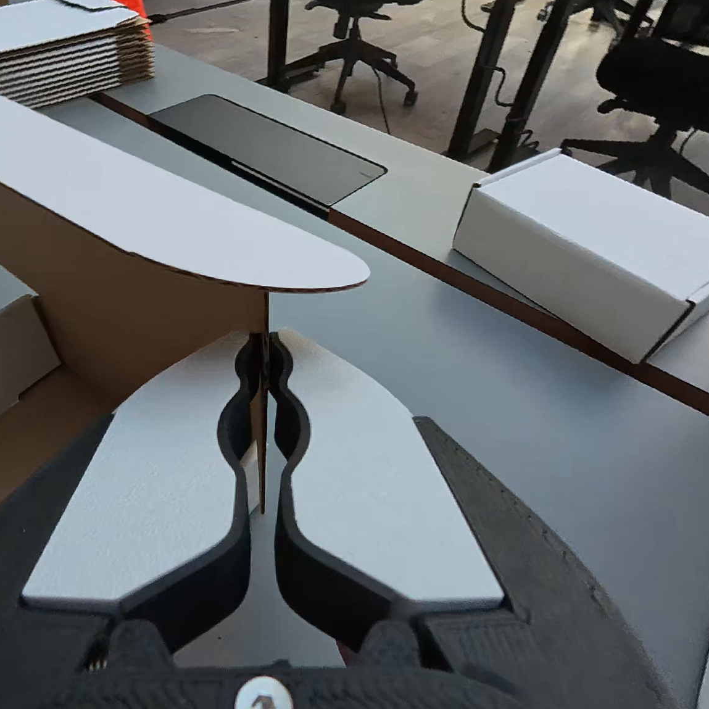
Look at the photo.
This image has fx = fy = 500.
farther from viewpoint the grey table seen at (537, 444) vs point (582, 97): Point (582, 97)
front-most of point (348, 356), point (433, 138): Point (348, 356)
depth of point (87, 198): 10.5 centimetres
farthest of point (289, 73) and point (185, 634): Point (289, 73)
